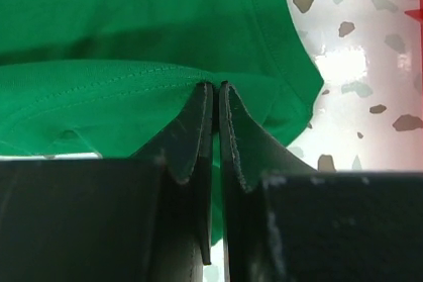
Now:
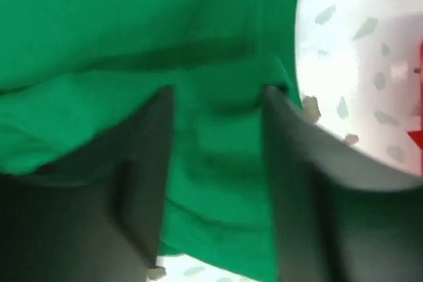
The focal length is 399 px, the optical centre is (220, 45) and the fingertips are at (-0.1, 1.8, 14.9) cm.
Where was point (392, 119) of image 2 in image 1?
[391, 5]
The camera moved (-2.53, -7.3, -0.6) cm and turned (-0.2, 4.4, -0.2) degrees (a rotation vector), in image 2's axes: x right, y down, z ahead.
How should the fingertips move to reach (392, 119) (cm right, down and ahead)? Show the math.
Match in image 1: (391, 5)
Lens distortion: small
With the camera's turn undone = (391, 5) rotated by (0.2, -4.4, 0.2) degrees = (356, 5)
Shift in y = 5 - 119 = -114 px
Pixels from centre = 5 - 45 = -40 px
Depth = (focal length · move down - pixels from centre · move ahead) / shift = (399 · (-7.3) - (-40) · (-0.6)) / (-114) = (-2912.7 - 24) / (-114) = -2936.7 / (-114) = 25.8 cm
Right of the camera = (x - centre x) · depth / focal length = (392 - 220) · 25.8 / 399 = 11.1 cm
Down from the camera = (y - centre y) · depth / focal length = (119 - 45) · 25.8 / 399 = 4.8 cm
From the fingertips = (right, down, depth) - fingertips = (11.1, 4.8, 25.8) - (-0.1, 1.8, 14.9) = (11.2, 3.0, 10.9) cm
If I closed now, would that point be between the fingertips? no
